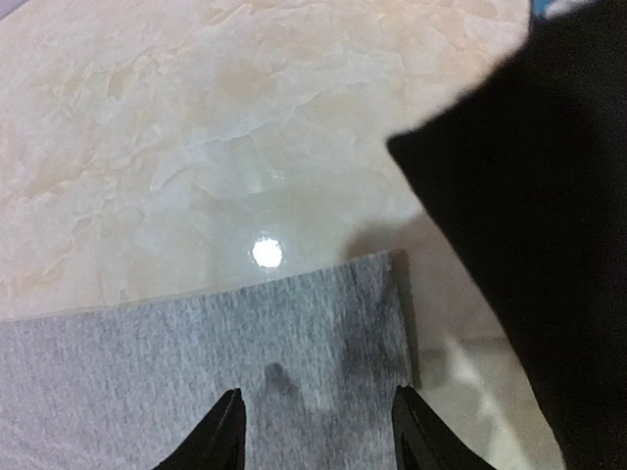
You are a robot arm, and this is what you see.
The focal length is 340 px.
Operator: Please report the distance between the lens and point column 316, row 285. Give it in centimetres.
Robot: 13.0
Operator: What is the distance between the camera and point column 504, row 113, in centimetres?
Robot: 13.6
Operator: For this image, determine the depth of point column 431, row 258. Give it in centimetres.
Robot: 13.0
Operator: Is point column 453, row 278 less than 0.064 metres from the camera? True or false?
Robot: False
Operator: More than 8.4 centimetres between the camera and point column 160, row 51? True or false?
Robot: True
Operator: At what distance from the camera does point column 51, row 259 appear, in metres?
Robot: 0.134
